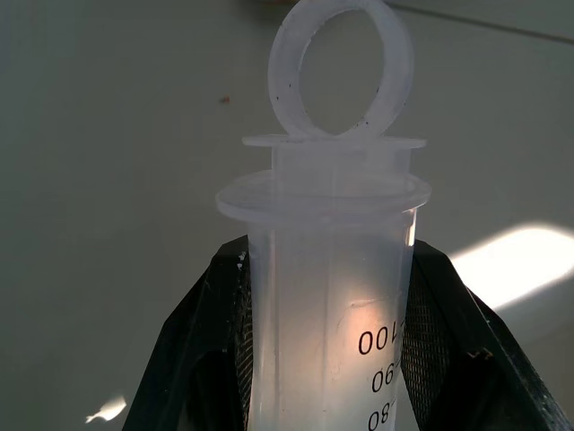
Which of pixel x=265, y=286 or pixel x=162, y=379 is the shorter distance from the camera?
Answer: Pixel x=162, y=379 is nearer the lens.
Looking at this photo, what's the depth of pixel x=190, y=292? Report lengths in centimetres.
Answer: The depth is 7.6 centimetres.
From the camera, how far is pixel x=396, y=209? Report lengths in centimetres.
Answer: 7.4 centimetres.
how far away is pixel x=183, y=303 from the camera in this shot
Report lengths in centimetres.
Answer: Its depth is about 7.4 centimetres.
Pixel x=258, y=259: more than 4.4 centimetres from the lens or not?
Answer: Yes.
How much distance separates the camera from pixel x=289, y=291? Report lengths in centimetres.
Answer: Roughly 8.0 centimetres.
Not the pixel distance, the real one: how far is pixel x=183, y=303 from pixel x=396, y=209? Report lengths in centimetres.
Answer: approx 4.8 centimetres
